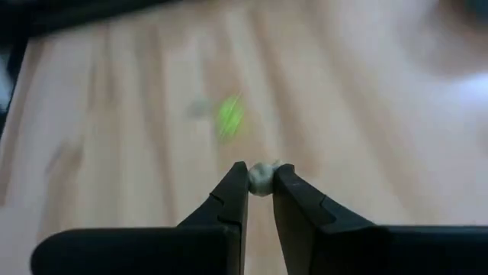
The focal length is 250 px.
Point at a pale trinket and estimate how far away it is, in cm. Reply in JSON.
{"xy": [262, 177], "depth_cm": 10.4}
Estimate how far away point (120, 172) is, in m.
0.234
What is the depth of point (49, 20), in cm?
33.7
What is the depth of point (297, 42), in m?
0.283
